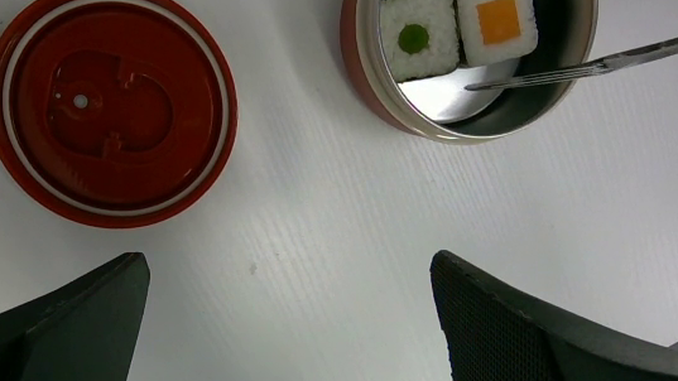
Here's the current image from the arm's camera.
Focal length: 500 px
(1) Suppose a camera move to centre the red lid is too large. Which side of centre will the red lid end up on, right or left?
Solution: right
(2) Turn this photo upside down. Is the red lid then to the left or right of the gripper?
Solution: right
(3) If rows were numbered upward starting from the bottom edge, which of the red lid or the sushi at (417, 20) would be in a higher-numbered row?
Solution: the sushi
